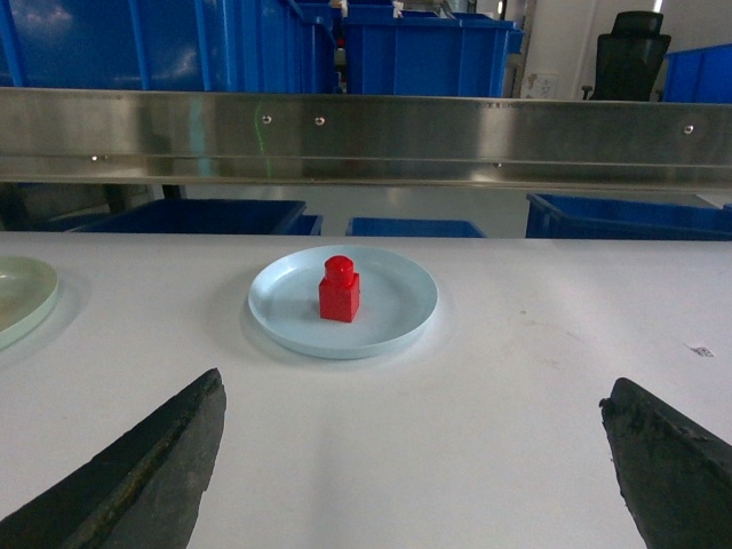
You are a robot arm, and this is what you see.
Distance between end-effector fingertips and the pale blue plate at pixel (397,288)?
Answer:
That's about 38.3 cm.
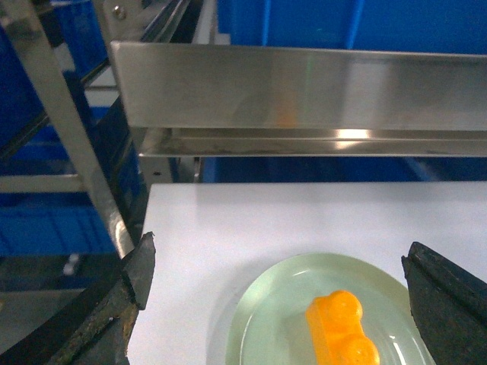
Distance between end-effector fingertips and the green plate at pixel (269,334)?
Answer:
That's about 18.4 cm.
